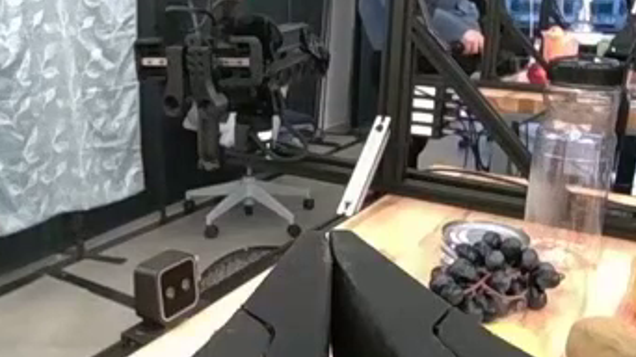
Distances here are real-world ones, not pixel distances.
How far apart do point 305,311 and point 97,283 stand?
7.959 ft

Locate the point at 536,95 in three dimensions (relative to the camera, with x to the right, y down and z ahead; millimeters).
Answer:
(646, -248, 1835)

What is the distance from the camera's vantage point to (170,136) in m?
2.789

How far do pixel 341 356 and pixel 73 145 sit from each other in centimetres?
242.9

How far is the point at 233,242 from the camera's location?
2.733 metres

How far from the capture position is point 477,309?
0.506 meters

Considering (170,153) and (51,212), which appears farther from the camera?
(170,153)

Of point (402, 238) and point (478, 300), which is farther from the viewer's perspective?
point (402, 238)

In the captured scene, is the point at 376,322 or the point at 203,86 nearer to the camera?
the point at 376,322

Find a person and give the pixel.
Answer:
(450, 10)

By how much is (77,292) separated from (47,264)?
241mm

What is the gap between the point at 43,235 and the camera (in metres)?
2.321

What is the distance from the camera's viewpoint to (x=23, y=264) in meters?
2.257

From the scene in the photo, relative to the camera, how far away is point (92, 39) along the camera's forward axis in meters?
2.267

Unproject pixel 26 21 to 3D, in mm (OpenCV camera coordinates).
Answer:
(-1015, -547, 2025)

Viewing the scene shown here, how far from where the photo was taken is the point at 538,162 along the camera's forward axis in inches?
24.86

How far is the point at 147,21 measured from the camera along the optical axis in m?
2.444

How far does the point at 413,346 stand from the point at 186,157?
9.606ft
